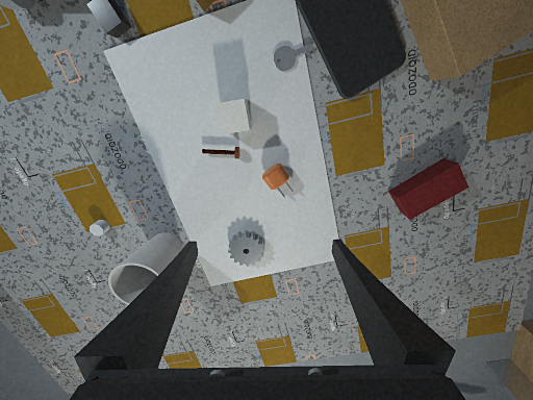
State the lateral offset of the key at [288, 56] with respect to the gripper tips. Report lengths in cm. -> My estimate is 2.7 centimeters right.
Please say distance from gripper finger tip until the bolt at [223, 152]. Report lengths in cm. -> The fingertips are 14.9 centimeters from the bolt at [223, 152].
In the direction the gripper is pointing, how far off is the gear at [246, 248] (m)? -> Still 0.127 meters.
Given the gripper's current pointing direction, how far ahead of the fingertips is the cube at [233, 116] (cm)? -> 11.0 centimeters in the pointing direction.
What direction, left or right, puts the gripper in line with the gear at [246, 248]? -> Left, that's it.
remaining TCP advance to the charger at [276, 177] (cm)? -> 11.8 centimeters from the fingertips.
